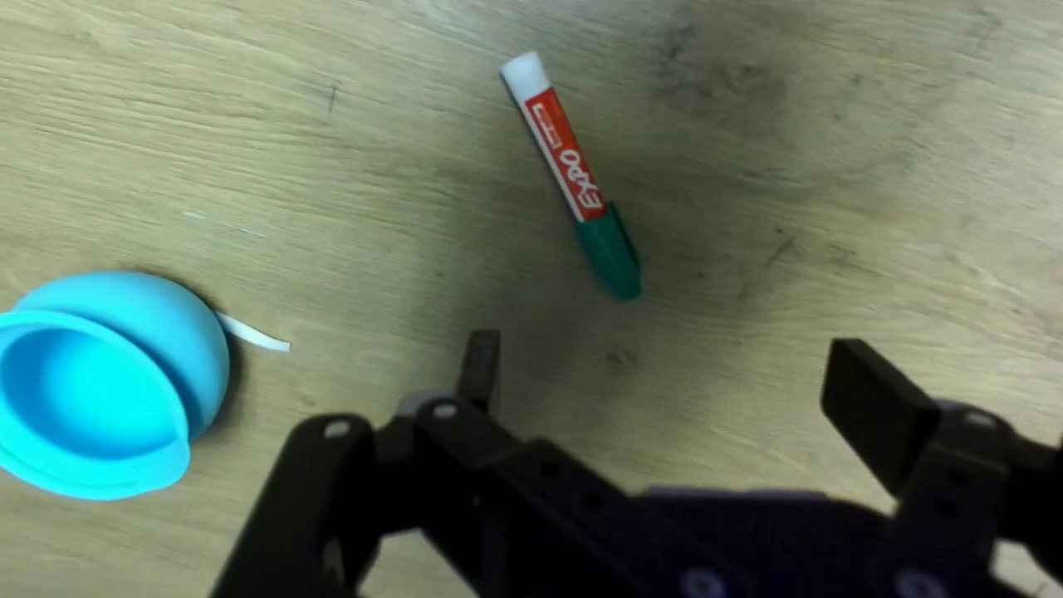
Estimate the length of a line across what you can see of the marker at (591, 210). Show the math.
True size ≈ 13.4 cm
Edges: (519, 56), (633, 298)
Apparent size = √((633 − 519)² + (298 − 56)²) = 268 px
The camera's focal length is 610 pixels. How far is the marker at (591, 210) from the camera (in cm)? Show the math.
Distance = focal length × true size ÷ apparent size = 610 × 13.4 ÷ 268 = 30.5 cm
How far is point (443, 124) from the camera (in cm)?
29.8
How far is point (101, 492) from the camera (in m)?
0.296
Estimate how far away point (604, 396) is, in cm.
36.5
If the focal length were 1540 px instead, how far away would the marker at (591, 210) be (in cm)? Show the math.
Distance = focal length × true size ÷ apparent size = 1540 × 13.4 ÷ 268 = 77.0 cm
